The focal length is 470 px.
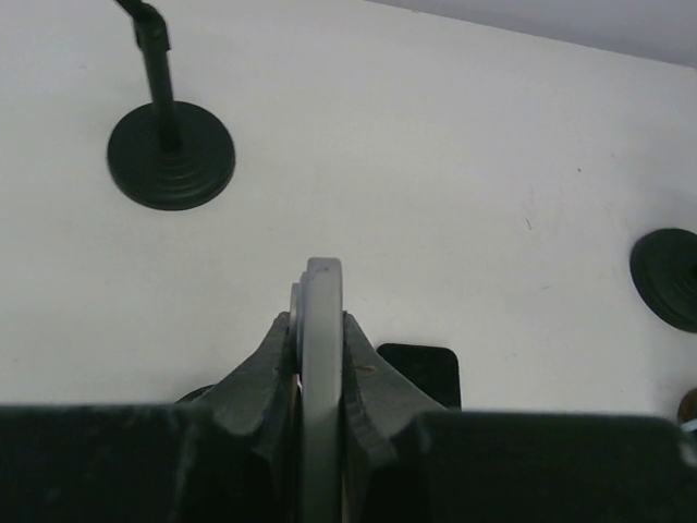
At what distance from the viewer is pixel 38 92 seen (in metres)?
0.424

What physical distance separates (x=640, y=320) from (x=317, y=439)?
1.582ft

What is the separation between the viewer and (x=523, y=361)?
16.71 inches

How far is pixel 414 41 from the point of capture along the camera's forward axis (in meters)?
0.580

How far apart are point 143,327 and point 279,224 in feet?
0.482

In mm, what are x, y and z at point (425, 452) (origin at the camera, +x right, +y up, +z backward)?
(6, -14, -35)

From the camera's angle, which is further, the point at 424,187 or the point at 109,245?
the point at 424,187

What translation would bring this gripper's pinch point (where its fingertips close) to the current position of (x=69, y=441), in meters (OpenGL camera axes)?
(-0.005, 0.006, 0.119)

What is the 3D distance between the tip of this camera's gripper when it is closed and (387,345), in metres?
0.252

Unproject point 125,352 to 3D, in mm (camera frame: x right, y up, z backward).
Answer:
(-174, -70, -347)

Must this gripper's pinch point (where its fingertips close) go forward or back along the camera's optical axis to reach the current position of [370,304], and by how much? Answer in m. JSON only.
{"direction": "forward", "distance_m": 0.265}

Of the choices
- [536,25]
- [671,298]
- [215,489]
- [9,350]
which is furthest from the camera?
[536,25]

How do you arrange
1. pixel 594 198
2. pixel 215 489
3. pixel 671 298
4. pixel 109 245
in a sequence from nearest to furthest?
1. pixel 215 489
2. pixel 109 245
3. pixel 671 298
4. pixel 594 198

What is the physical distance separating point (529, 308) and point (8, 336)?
1.453 ft

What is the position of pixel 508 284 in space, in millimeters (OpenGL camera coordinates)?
(150, -22, -457)

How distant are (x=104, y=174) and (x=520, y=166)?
429mm

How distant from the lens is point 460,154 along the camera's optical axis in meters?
0.517

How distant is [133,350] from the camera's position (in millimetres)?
349

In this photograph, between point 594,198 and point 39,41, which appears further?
point 594,198

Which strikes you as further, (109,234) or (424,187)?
(424,187)

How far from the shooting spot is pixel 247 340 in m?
0.373

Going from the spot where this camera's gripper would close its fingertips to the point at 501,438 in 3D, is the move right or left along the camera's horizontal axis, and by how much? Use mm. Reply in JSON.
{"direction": "right", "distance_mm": 24}

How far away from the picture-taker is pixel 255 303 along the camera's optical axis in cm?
38.9

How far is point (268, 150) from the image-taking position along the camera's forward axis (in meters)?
0.458

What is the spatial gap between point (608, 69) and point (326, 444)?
72.3 cm

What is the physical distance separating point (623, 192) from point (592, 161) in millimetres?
48

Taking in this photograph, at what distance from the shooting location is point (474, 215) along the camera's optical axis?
0.484 m
